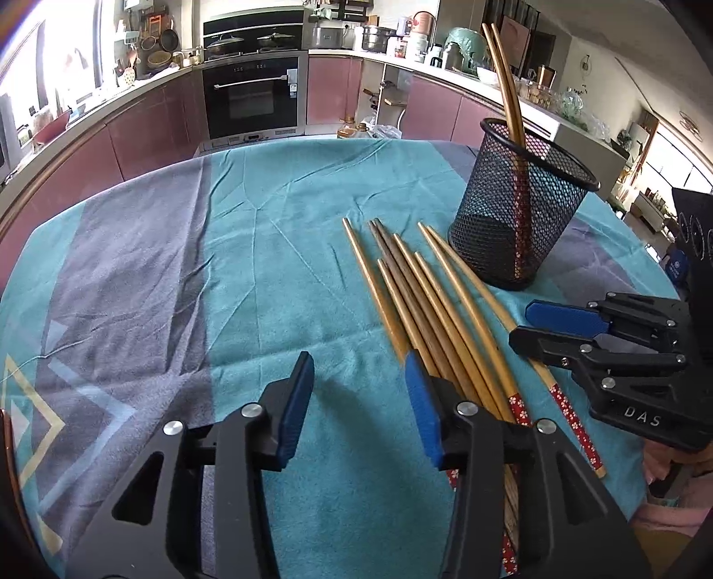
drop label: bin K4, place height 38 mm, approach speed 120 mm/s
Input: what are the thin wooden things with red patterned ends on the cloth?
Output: Chopsticks
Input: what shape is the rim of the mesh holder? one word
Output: Round
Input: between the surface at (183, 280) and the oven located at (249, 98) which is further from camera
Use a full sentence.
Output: Between the oven located at (249, 98) and the surface at (183, 280), the one that lies farther from the camera is the oven located at (249, 98).
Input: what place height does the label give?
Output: 38 mm
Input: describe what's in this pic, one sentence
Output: Black grippers with blue fingertips are over a table with a teal and grey cloth, where several chopsticks lie beside a black mesh cup, with a kitchen in the background.
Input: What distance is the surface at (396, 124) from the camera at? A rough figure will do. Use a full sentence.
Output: The distance between the lens and the surface at (396, 124) is 1428 mm.
